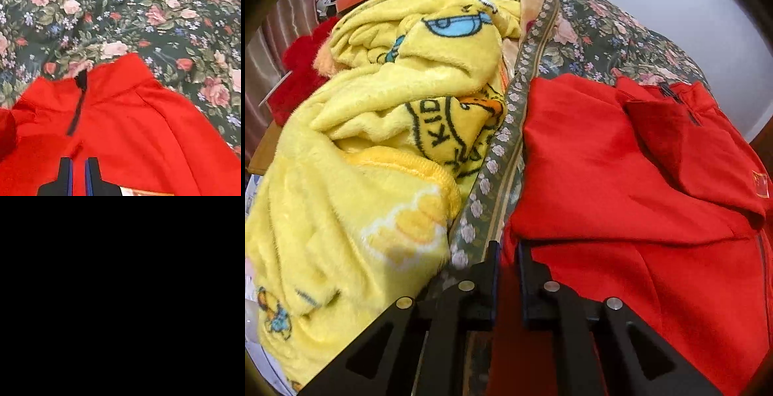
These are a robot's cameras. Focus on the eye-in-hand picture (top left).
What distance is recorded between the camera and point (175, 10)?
46.5 cm

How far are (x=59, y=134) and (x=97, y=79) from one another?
0.107 meters

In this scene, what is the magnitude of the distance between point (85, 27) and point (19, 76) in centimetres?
16.9

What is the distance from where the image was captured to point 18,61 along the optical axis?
433 millimetres

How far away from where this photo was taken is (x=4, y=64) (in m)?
0.419

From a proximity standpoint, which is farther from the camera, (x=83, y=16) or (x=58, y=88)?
(x=83, y=16)

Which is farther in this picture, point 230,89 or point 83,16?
point 83,16

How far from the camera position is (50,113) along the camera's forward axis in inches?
13.42

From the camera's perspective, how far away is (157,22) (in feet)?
1.465

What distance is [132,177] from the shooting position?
0.739 ft

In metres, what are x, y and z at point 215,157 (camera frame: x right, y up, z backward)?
(0.116, -0.068, -0.252)

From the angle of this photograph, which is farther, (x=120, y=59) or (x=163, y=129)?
(x=120, y=59)

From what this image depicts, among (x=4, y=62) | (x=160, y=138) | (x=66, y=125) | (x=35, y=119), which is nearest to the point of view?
(x=160, y=138)

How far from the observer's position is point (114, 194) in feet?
0.299

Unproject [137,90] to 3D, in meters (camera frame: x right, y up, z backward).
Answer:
(0.023, 0.010, -0.313)

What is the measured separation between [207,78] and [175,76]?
66 millimetres

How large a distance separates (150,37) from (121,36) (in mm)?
58

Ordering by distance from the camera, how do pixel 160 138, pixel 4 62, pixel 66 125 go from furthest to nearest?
pixel 4 62 > pixel 66 125 > pixel 160 138

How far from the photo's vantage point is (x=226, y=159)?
25.6 cm

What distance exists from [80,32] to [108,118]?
242 mm

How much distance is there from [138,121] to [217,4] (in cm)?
39.0

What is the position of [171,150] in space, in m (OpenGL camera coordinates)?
(0.058, -0.056, -0.247)

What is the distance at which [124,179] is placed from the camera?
0.222 m
